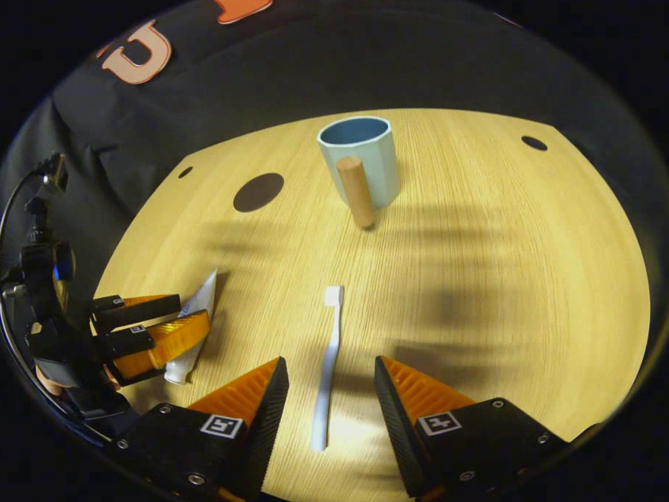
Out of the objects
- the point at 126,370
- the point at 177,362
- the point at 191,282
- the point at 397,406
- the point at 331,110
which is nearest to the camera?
the point at 397,406

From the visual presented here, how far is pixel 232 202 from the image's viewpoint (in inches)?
14.36

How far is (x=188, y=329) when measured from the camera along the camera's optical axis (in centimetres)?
18.9

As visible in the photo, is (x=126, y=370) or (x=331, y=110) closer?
(x=126, y=370)

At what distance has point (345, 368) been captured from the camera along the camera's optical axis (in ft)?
0.579

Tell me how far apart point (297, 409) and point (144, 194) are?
1010mm

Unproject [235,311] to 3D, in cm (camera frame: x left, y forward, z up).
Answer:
(10.5, 23.4, -7.1)

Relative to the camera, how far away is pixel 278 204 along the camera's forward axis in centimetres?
31.6

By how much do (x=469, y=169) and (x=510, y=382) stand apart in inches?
11.05

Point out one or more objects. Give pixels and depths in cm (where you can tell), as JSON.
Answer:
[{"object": "toothpaste", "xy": [183, 366], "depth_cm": 19.2}, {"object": "white toothbrush", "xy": [326, 365], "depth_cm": 17.8}, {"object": "pale blue cup", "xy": [361, 166]}]

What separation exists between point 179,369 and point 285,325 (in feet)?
0.452

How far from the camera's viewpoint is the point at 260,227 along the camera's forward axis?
0.300 meters

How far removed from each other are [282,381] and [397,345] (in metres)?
0.100

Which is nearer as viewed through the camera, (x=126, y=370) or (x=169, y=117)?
(x=126, y=370)

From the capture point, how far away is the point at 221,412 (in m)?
0.069

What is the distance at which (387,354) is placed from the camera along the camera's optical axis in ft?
0.570

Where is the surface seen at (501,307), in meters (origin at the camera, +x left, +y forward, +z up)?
(-0.147, 0.170, -0.050)

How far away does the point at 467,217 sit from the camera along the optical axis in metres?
0.227
